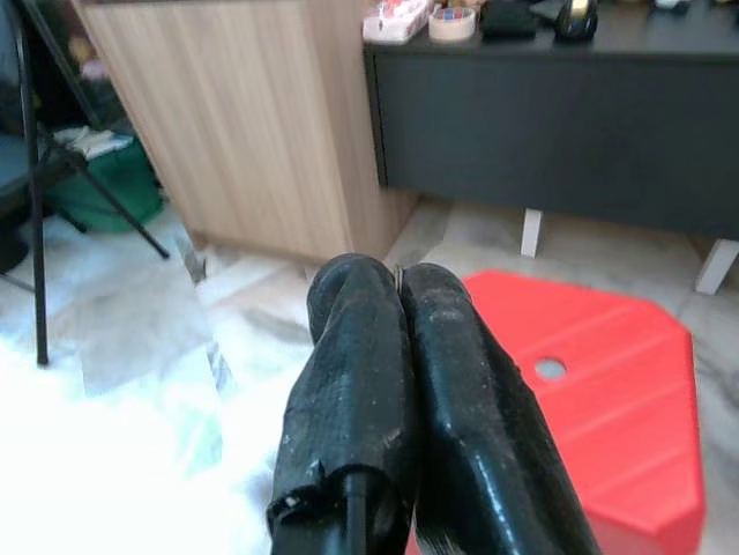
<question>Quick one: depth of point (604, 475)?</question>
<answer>~403 mm</answer>
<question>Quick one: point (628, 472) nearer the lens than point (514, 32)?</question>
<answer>Yes</answer>
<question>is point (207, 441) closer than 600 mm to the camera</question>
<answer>No</answer>
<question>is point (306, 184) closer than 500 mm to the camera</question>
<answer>No</answer>
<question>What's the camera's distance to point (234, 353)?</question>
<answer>~1156 mm</answer>
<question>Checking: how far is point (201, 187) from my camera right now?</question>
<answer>~1260 mm</answer>
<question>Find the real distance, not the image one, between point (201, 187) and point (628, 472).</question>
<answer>~1162 mm</answer>
